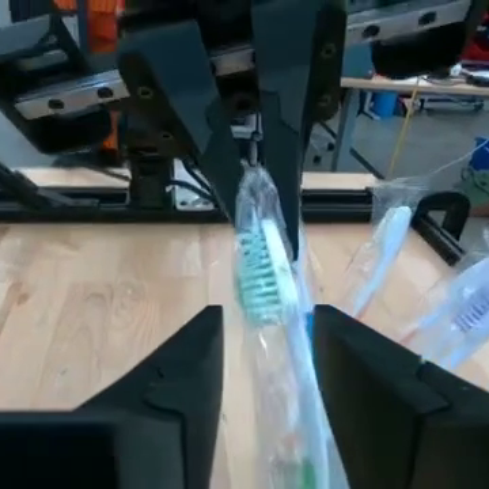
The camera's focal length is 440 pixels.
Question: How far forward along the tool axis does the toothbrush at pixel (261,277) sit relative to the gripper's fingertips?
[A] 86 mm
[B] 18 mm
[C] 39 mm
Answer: B

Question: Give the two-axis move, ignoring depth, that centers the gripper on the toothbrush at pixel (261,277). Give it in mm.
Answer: left: 0 mm, up: 4 mm

